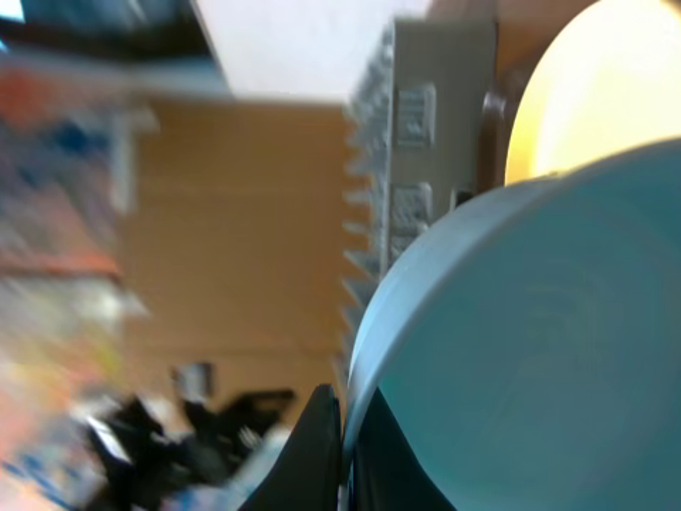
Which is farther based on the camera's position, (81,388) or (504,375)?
(81,388)

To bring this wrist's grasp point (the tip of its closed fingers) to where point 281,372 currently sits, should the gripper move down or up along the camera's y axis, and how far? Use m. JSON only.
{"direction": "down", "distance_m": 0.269}

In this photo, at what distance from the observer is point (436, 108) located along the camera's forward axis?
1.478 feet

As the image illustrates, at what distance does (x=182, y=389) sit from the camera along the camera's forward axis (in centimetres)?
53.0

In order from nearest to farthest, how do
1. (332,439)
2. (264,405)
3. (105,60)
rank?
(332,439)
(264,405)
(105,60)

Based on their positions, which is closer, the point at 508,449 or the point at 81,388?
the point at 508,449

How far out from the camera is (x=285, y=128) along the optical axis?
1186 millimetres

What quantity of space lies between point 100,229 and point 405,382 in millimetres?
1238

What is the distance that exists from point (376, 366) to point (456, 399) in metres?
0.059

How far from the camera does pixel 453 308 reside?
119mm

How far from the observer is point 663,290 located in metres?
0.122

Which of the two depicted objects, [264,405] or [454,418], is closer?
[454,418]

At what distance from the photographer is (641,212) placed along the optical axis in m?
0.112

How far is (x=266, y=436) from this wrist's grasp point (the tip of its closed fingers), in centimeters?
43.9

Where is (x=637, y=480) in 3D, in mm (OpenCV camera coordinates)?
(84, 64, 130)

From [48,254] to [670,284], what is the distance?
135.0 cm

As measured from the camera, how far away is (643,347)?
0.417ft

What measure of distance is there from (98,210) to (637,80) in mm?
1221

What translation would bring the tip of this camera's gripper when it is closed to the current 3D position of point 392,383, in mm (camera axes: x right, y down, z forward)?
(15, 0, 28)

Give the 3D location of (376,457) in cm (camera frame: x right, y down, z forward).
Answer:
(0.5, 2.8, 6.3)

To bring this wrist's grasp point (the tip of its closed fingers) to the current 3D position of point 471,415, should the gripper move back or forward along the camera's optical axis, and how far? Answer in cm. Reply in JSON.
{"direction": "forward", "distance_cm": 3.3}

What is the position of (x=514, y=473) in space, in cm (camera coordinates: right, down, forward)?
(5.0, 6.3, 13.2)

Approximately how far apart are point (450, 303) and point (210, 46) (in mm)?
918

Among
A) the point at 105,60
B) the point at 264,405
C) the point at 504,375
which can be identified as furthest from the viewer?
the point at 105,60

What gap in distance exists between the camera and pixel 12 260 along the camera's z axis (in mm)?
1175

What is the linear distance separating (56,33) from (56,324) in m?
0.749

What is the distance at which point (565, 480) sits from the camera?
0.436 ft
